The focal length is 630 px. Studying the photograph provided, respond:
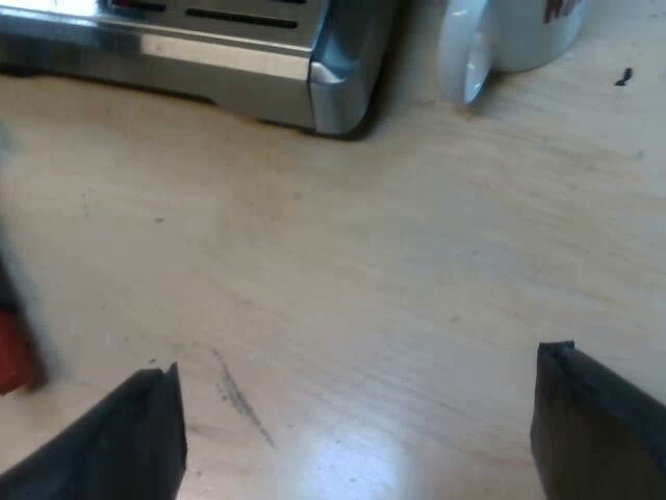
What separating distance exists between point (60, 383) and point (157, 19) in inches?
8.15

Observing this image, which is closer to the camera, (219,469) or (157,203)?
(219,469)

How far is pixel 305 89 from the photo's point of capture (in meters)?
0.33

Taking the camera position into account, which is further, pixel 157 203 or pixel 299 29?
pixel 157 203

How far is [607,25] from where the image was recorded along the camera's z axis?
36.0 centimetres

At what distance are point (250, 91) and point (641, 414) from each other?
30.1cm

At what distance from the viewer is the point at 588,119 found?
0.34m

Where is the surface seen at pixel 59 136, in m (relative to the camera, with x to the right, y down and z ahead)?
(-0.180, -0.079, 0.408)

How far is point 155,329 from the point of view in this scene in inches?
13.92

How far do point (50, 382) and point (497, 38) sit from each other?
304 millimetres

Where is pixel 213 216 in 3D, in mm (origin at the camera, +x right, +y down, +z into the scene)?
(-74, -26, 369)

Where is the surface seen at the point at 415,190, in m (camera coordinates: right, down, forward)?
(0.040, -0.039, 0.350)

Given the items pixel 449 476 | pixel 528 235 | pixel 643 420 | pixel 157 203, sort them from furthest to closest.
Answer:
pixel 157 203
pixel 528 235
pixel 449 476
pixel 643 420

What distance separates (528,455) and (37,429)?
0.26 metres

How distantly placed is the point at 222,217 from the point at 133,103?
104 mm

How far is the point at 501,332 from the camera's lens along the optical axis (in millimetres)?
317

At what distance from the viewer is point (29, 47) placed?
1.288ft

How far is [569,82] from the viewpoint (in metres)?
0.35

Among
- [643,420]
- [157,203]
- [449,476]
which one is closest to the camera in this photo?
[643,420]

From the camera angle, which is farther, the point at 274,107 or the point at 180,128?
the point at 180,128

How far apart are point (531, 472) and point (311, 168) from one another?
197 millimetres

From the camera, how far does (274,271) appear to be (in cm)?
35.1

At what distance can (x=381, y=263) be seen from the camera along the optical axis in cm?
34.1
